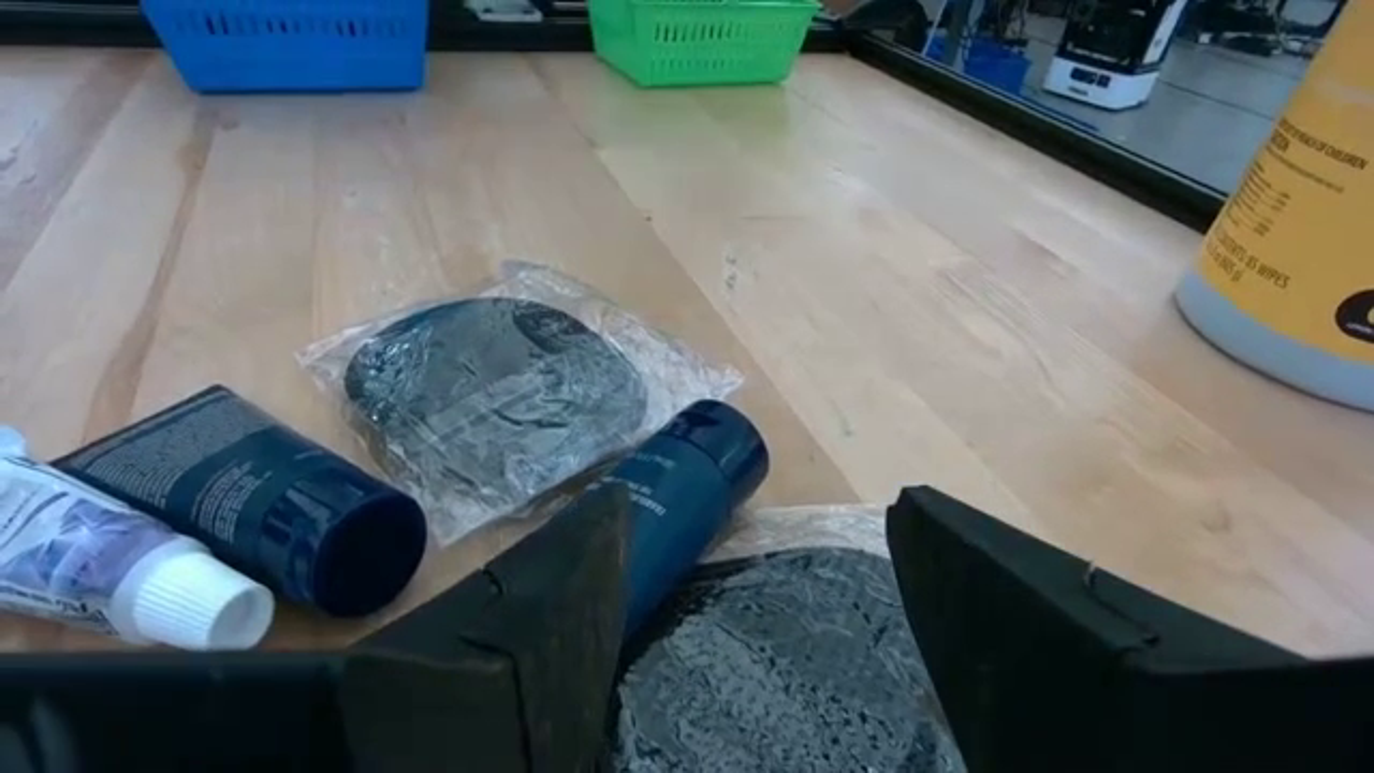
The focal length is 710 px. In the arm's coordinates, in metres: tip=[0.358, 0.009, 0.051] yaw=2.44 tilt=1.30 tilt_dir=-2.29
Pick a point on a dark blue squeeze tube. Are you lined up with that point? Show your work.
Dark blue squeeze tube: at (297, 518)
Going straight down, the gripper lands at: (726, 709)
Error right in the image: about -0.089 m
Error up in the image: about 0.022 m
Image right, in the arm's axes = (cos(yaw), sin(yaw)) = (cos(2.44), sin(2.44)) = (-0.764, 0.645)
Image up, in the arm's axes = (-sin(yaw), cos(yaw)) = (-0.645, -0.764)
Move = error right * image right + error up * image up = -0.089 * (-0.764, 0.645) + 0.022 * (-0.645, -0.764) = (0.054, -0.074) m
Target = tip + move = (0.358, 0.009) + (0.054, -0.074) = (0.412, -0.065) m
Distance to move = sqrt(0.054^2 + (-0.074)^2) = 0.092 m
Lined up (within 0.02 m)? 0.092 >= 0.02, so no
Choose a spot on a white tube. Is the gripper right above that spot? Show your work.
White tube: at (101, 572)
Going straight down, the gripper lands at: (726, 709)
Error right in the image: about -0.121 m
Error up in the image: about 0.009 m
Image right, in the arm's axes = (cos(yaw), sin(yaw)) = (cos(2.44), sin(2.44)) = (-0.764, 0.645)
Image up, in the arm's axes = (-sin(yaw), cos(yaw)) = (-0.645, -0.764)
Move = error right * image right + error up * image up = -0.121 * (-0.764, 0.645) + 0.009 * (-0.645, -0.764) = (0.087, -0.085) m
Target = tip + move = (0.358, 0.009) + (0.087, -0.085) = (0.445, -0.076) m
Distance to move = sqrt(0.087^2 + (-0.085)^2) = 0.122 m
Lined up (within 0.02 m)? 0.122 >= 0.02, so no
